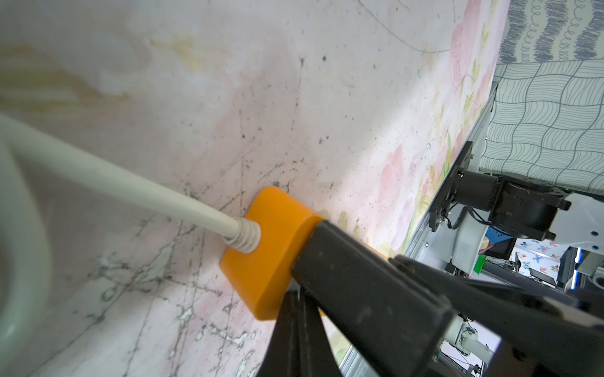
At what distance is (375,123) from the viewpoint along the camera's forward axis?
6.65 inches

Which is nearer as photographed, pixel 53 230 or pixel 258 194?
pixel 53 230

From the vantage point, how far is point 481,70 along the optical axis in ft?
1.233

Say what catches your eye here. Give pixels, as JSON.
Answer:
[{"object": "cord", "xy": [131, 183]}]

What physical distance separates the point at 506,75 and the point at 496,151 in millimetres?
216

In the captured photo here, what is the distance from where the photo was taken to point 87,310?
7.1cm

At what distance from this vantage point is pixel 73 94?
0.056 metres

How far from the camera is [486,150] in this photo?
0.647 metres

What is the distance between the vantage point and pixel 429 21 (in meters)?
0.186

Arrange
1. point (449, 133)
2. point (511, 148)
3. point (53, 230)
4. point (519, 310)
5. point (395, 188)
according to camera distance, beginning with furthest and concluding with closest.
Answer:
1. point (511, 148)
2. point (449, 133)
3. point (395, 188)
4. point (519, 310)
5. point (53, 230)

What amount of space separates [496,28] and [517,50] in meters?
0.184

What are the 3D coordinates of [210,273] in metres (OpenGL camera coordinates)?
(-0.041, -0.040, -0.101)

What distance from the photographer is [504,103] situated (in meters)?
0.549

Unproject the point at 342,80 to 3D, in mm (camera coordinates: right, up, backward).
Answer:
(27, 58, -127)

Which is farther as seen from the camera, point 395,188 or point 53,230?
point 395,188

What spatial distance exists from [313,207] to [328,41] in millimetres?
91

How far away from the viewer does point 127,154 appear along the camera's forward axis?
0.067m

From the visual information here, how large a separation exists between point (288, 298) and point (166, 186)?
63 mm
